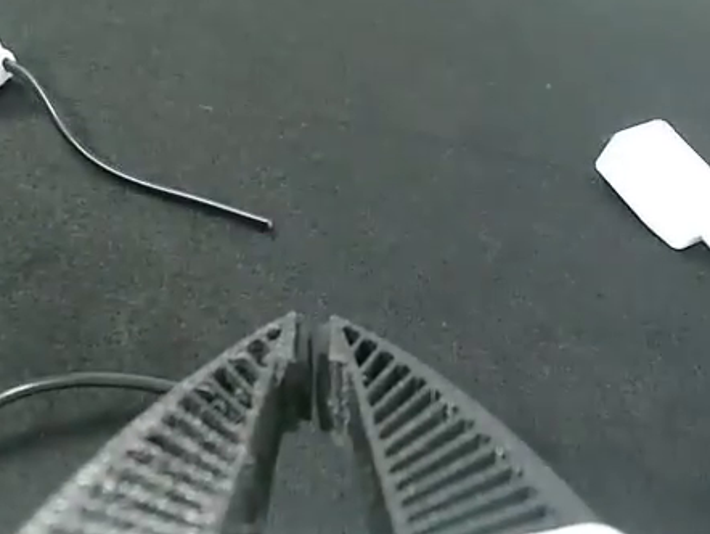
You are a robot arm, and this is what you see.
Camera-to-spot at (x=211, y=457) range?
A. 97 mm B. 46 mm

A

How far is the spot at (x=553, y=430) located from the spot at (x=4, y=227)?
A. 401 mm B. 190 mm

B

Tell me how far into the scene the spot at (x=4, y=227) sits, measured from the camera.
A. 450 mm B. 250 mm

B

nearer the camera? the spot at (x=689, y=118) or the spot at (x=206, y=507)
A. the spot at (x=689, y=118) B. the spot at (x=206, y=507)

B

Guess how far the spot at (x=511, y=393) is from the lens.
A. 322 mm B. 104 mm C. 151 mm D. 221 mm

D

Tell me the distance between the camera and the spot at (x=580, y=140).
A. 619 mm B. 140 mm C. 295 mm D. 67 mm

C

